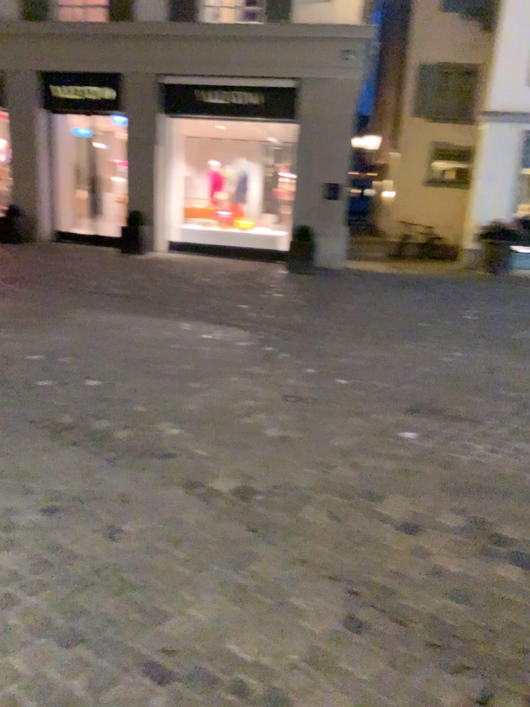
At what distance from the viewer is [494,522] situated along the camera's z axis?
2.54 meters

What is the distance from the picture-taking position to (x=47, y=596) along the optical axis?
190 centimetres

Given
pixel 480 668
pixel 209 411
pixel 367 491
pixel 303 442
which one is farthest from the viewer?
pixel 209 411

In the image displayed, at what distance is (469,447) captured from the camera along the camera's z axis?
10.7 ft

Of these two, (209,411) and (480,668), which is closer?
(480,668)

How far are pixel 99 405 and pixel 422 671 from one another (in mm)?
2422

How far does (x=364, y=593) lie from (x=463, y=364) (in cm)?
324

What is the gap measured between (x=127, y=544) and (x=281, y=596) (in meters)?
0.63

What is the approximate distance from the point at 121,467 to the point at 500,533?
1733mm

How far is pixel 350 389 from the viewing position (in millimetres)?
4090

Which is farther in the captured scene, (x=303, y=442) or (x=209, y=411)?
(x=209, y=411)

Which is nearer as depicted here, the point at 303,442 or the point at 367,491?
the point at 367,491

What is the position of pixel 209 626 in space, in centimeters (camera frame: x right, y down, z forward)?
(-17, 88, 183)

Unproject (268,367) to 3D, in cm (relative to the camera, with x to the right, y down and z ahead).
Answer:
(3, 16, 445)

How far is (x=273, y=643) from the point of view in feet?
5.85

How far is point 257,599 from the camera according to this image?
6.47 ft

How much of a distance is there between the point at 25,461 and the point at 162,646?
4.70 ft

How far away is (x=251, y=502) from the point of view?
2604 millimetres

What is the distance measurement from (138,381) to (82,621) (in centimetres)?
231

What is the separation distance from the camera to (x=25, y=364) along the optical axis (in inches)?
165

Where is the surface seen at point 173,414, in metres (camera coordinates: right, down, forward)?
(-0.54, 0.41, 3.51)

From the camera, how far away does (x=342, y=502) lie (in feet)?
8.60

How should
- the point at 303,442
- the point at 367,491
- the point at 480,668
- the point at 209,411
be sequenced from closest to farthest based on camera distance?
the point at 480,668
the point at 367,491
the point at 303,442
the point at 209,411
